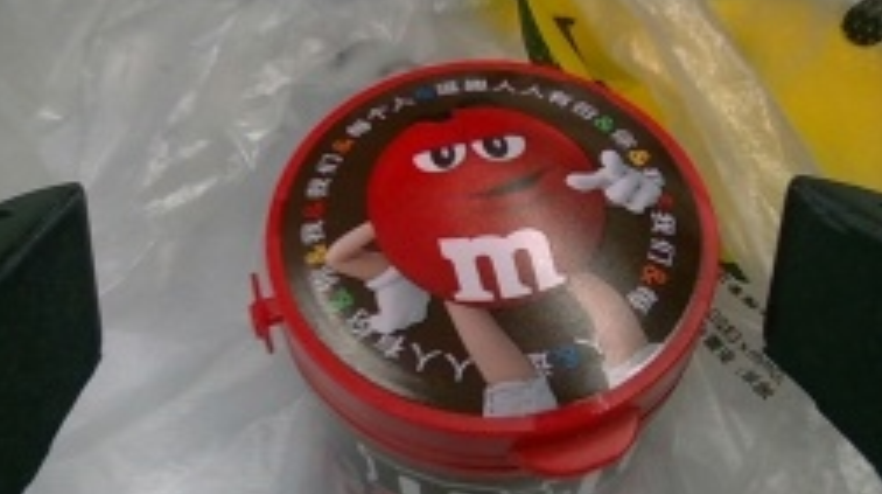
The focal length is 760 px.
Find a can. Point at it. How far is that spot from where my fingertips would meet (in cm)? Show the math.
Where the fingertips would meet: pixel (426, 201), depth ~ 11.2 cm
Can: pixel (495, 229), depth ~ 10.5 cm
Forward = object depth - fingertip depth = 10.5 - 11.2 = -0.7 cm
Right of the fingertips ~ 0.9 cm
Down from the fingertips ~ 0.3 cm
Total distance = sqrt(forward**2 + right**2 + down**2) = sqrt((-0.7)**2 + 0.9**2 + 0.3**2) = 1.2 cm
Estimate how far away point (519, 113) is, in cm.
11.9
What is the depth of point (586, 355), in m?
0.095
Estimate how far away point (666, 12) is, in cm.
12.0
